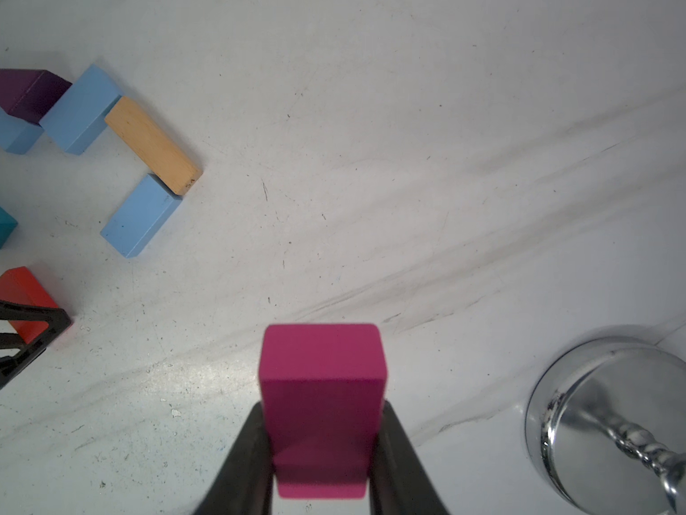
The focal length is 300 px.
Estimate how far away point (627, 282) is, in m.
0.261
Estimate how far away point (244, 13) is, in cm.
23.6
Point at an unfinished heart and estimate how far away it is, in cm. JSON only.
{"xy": [79, 111], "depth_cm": 22.7}
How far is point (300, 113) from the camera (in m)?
0.244
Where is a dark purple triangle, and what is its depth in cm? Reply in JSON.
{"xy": [19, 91], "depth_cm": 21.3}
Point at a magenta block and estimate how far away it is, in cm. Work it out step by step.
Position in the image: (323, 373)
Edge pixels: (263, 411), (381, 410)
Apparent span = sqrt((381 - 263)^2 + (411 - 410)^2) = 118 px
Actual span: about 2.7 cm
Depth = focal length * actual span / apparent span = 300 * 2.7 / 118 = 6.9 cm
